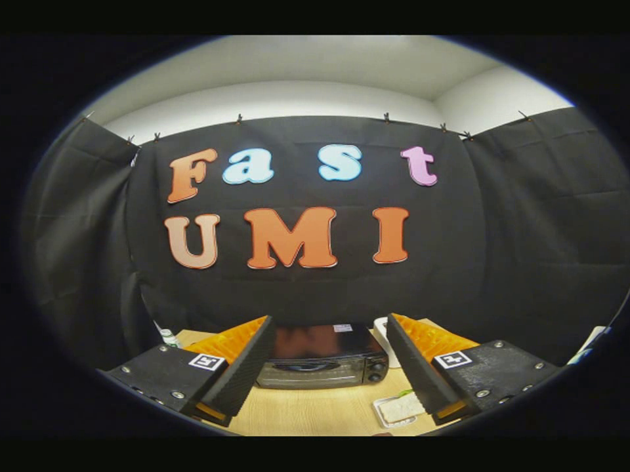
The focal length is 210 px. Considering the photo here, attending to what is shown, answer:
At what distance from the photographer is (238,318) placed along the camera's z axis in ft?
2.760

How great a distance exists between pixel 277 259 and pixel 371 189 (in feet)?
1.709

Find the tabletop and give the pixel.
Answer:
(313, 413)

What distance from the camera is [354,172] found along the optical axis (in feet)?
2.889

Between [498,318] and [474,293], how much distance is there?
250 mm

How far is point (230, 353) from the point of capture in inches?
3.63

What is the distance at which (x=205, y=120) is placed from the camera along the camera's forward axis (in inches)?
46.54

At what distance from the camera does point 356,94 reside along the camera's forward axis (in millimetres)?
1290

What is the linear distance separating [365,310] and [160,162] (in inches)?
51.93

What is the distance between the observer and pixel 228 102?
1.199 meters

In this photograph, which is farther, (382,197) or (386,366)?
(382,197)

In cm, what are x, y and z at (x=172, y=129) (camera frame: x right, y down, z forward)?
(-109.7, -93.5, 115.7)

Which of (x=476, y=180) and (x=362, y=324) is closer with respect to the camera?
(x=362, y=324)

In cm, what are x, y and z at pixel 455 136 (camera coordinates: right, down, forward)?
(80.8, -69.3, 93.9)

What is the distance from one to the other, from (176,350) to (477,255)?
1233 mm

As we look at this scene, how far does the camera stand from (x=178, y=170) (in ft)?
2.784

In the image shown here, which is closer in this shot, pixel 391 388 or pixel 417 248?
pixel 391 388

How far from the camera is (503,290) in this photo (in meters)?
0.771
